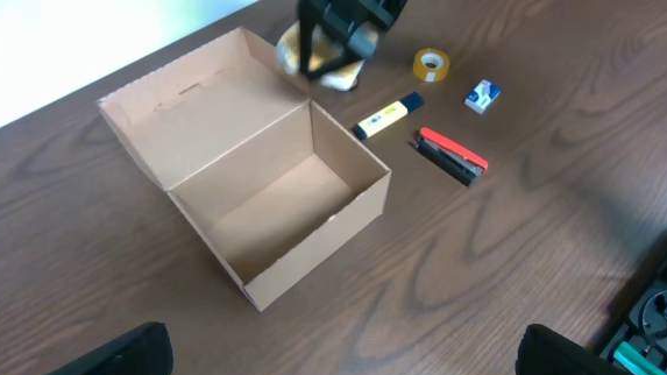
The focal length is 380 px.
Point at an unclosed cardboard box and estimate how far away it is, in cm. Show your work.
Pixel: (272, 181)
Opposite edges: (175, 61), (333, 251)
Apparent size = sqrt((333 - 175)^2 + (251 - 61)^2) = 247 px
Real size ≈ 29.5 cm
Depth = focal length * real size / apparent size = 380 * 29.5 / 247 = 45.4 cm
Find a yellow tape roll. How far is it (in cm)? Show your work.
Pixel: (430, 59)
Opposite edges: (425, 81), (436, 49)
Apparent size = sqrt((436 - 425)^2 + (81 - 49)^2) = 34 px
Real size ≈ 5.5 cm
Depth = focal length * real size / apparent size = 380 * 5.5 / 34 = 61.5 cm
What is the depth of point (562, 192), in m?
0.51
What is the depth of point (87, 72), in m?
0.57
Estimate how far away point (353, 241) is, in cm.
46.8
